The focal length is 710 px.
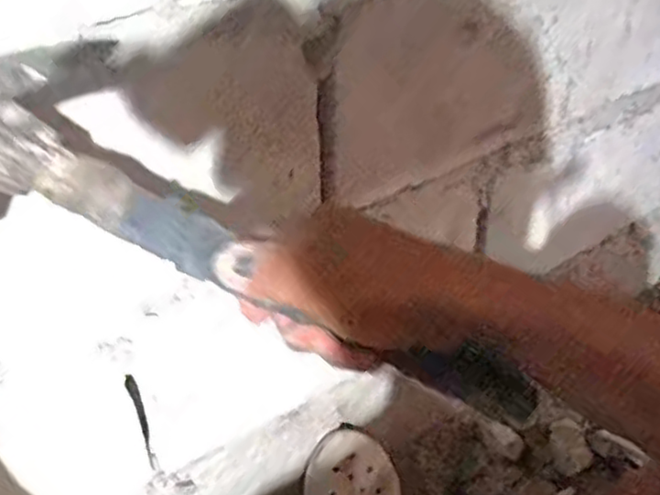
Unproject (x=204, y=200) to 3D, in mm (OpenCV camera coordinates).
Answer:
(-98, -36, 550)

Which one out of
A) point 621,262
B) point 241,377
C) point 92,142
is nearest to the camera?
point 92,142

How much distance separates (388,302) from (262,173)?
26.3 cm

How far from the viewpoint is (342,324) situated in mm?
335

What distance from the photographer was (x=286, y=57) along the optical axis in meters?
0.540

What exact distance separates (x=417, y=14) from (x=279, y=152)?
165mm

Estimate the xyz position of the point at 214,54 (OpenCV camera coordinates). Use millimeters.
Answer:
(-82, -138, 505)

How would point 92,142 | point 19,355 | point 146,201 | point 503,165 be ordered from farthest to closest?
point 503,165, point 19,355, point 92,142, point 146,201

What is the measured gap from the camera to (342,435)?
801 millimetres

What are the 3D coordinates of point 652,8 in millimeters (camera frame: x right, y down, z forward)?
(365, -271, 837)

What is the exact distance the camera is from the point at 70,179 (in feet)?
1.018

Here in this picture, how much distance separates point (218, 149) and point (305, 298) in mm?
245

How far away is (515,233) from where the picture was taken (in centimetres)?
84.3

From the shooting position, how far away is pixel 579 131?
83.4 cm

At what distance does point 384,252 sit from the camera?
0.339m

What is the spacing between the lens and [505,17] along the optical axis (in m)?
0.662

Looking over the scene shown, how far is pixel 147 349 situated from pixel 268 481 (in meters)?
0.256

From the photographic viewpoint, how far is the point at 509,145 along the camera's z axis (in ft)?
2.474

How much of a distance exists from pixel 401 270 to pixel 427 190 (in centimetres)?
37.1

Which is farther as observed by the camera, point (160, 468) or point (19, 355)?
point (160, 468)

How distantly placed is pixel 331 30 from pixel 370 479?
490 mm

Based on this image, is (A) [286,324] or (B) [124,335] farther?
(B) [124,335]

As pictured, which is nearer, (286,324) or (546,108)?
(286,324)
